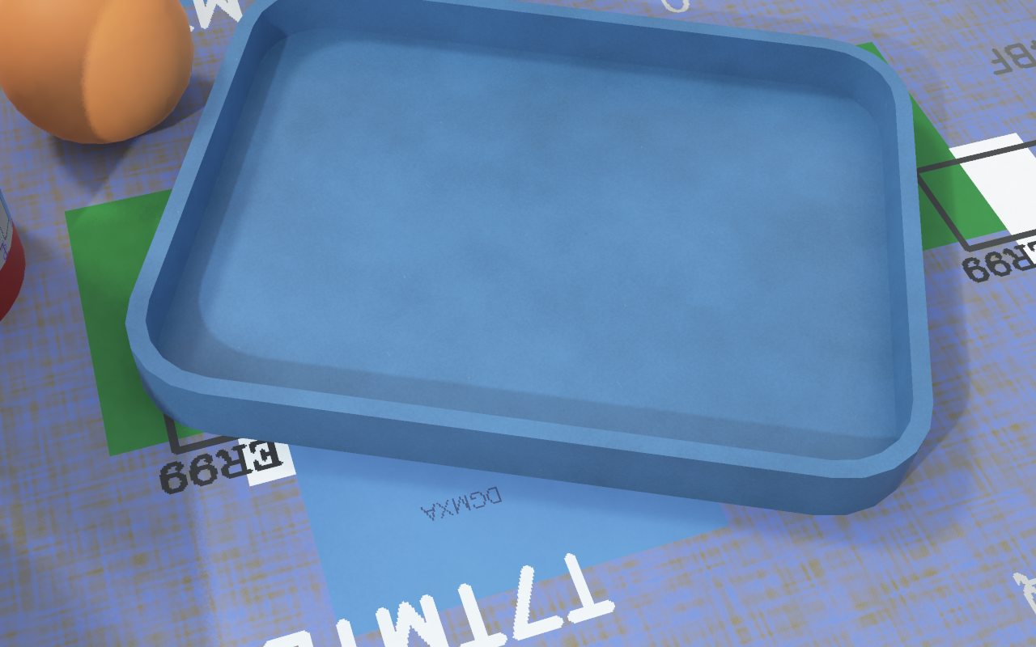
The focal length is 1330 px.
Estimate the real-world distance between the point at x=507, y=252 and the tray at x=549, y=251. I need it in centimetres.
1.3

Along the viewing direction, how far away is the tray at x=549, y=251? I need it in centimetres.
40.3

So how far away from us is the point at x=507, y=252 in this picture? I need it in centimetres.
40.2

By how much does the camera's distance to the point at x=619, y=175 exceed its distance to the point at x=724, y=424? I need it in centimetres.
5.5

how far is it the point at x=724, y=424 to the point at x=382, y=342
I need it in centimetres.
9.9

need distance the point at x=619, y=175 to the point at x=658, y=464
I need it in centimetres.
11.5

